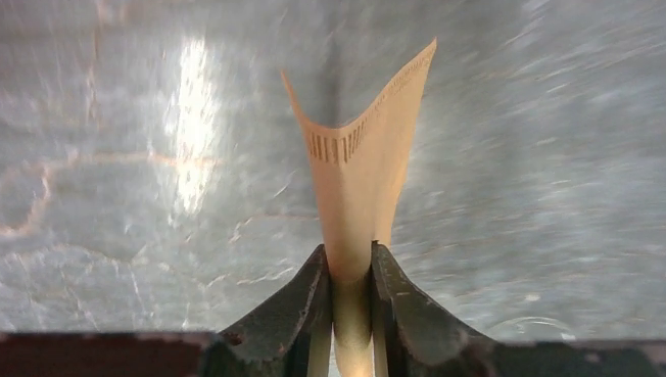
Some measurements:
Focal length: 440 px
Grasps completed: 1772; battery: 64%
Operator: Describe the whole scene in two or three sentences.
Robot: A black two-fingered gripper at the bottom of the view is pinching a brown paper coffee filter. Behind it is a shiny grey surface with pale, marble-like veins and a bright reflection on the left.
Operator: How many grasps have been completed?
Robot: 1772 grasps have been completed.
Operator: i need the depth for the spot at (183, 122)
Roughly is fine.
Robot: Approximately 8in.
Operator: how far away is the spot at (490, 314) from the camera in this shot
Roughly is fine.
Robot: I'd say 10in.
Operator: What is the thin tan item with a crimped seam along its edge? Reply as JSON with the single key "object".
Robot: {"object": "paper coffee filter"}
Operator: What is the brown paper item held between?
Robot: It is held between the two black fingers of the gripper.
